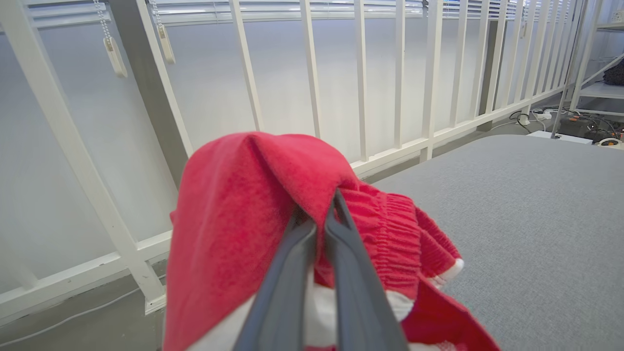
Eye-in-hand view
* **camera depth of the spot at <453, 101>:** 1147 millimetres.
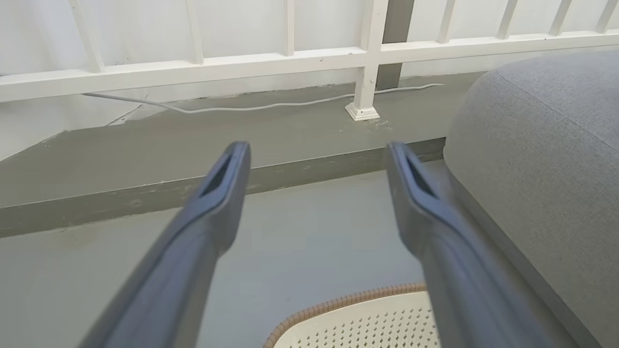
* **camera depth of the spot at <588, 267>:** 436 millimetres.
